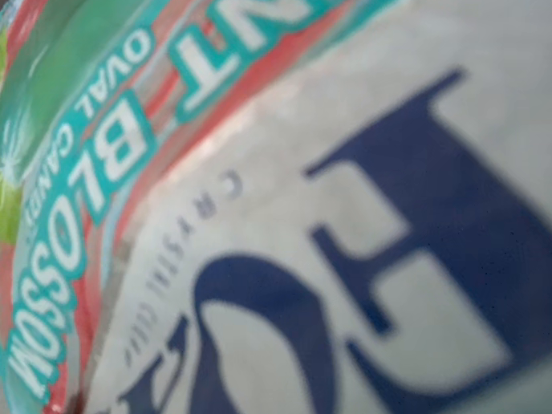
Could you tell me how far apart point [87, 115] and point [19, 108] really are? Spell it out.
two centimetres
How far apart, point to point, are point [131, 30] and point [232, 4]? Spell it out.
two centimetres
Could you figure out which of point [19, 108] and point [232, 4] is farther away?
point [19, 108]
